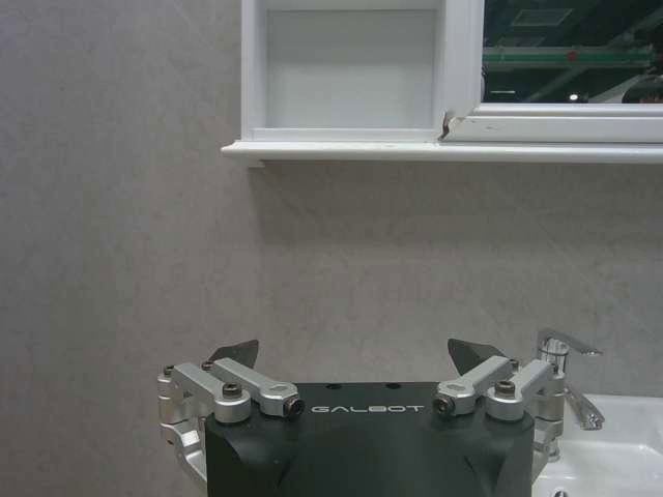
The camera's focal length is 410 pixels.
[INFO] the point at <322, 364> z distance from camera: 691mm.
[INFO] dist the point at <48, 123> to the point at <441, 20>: 661mm.
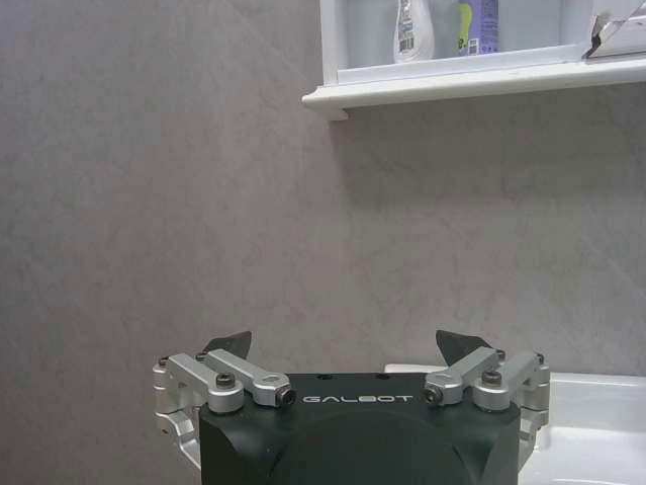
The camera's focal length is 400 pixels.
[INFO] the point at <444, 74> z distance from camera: 432mm.
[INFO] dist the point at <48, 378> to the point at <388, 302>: 691mm.
